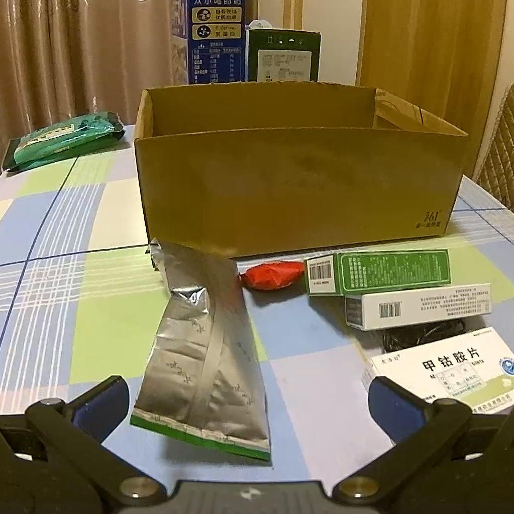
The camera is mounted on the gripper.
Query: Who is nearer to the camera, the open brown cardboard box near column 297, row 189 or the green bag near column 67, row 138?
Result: The open brown cardboard box.
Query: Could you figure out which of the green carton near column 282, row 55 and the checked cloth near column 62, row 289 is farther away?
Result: The green carton.
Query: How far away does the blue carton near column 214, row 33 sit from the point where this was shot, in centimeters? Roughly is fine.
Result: 46 cm.
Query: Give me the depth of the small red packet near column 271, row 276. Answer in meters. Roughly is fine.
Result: 0.30 m.
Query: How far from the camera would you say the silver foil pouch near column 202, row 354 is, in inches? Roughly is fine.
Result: 8 in.
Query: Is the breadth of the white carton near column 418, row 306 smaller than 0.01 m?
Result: Nope.
